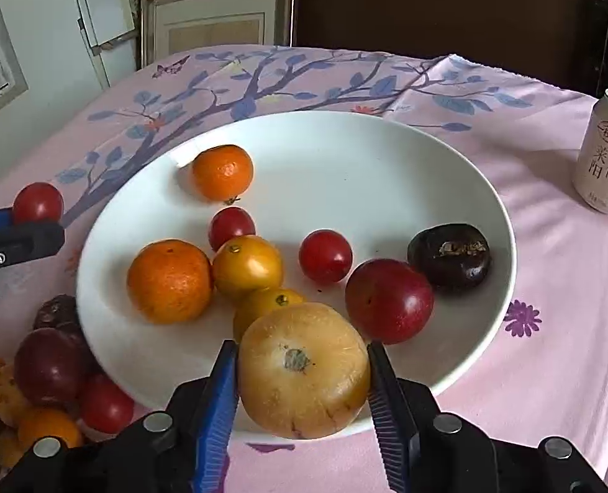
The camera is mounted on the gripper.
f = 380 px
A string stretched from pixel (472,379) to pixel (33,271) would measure 0.317 m.
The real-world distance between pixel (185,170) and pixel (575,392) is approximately 0.301 m.
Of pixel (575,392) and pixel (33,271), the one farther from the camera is pixel (33,271).
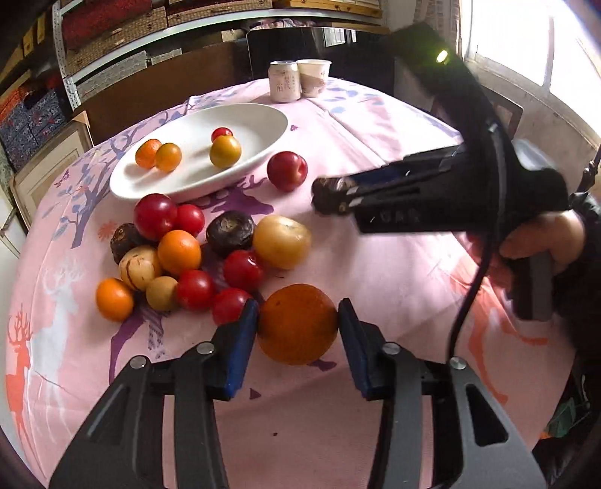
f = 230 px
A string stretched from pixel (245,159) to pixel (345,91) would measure 0.349 m.
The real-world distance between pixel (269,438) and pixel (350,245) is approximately 0.156 m.
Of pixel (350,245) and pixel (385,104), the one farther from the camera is pixel (385,104).
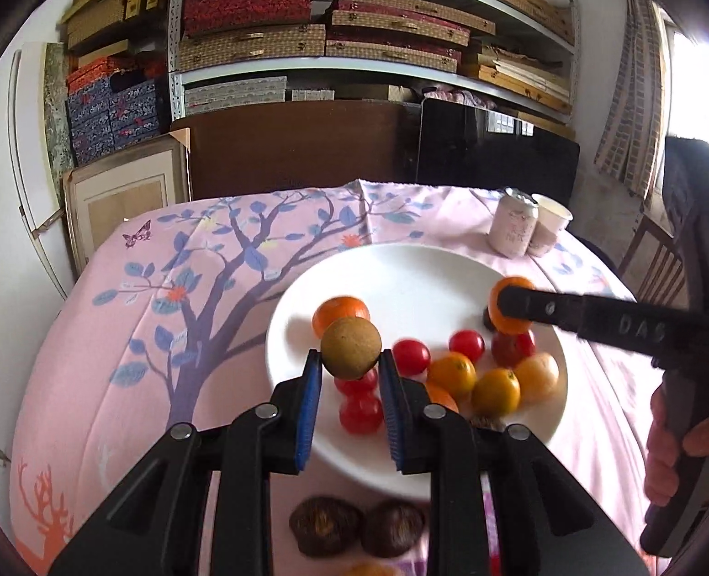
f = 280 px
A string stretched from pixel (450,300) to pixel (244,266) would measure 0.234 m.
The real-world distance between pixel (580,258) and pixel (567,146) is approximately 1.111 m.
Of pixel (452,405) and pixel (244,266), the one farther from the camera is pixel (244,266).
